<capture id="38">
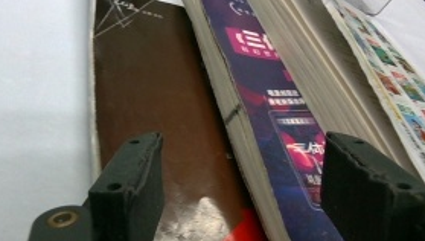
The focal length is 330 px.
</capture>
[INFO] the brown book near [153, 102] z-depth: 7 inches.
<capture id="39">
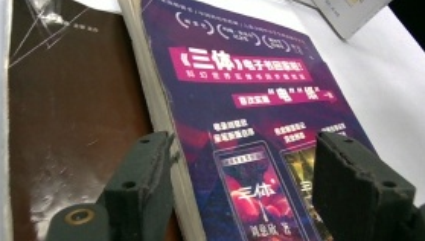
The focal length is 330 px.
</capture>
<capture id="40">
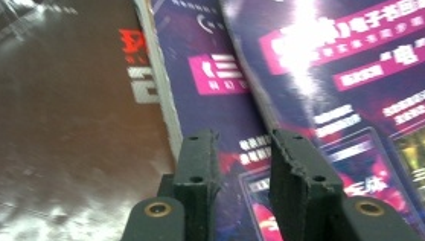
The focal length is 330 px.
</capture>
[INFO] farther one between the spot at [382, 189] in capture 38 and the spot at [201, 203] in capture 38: The spot at [201, 203] in capture 38.
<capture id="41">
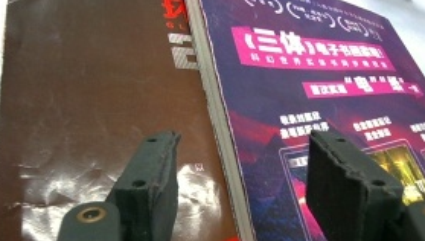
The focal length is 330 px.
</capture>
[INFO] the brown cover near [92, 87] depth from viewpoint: 5 inches.
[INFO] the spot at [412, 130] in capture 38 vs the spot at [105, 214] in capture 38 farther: The spot at [412, 130] in capture 38.
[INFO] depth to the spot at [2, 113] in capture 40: 5 inches.
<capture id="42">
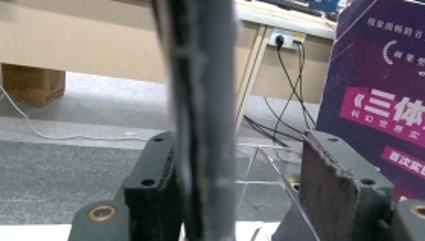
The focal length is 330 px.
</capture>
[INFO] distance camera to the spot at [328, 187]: 3 inches.
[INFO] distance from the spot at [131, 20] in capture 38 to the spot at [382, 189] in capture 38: 7 inches.
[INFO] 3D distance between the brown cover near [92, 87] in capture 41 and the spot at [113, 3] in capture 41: 2 inches.
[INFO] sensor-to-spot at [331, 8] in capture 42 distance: 73 inches.
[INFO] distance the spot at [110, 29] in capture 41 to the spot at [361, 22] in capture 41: 7 inches.
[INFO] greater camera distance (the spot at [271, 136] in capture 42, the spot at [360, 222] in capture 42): The spot at [271, 136] in capture 42.
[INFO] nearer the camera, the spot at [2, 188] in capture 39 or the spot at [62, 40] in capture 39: The spot at [2, 188] in capture 39.
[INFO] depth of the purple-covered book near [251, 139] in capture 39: 7 inches.
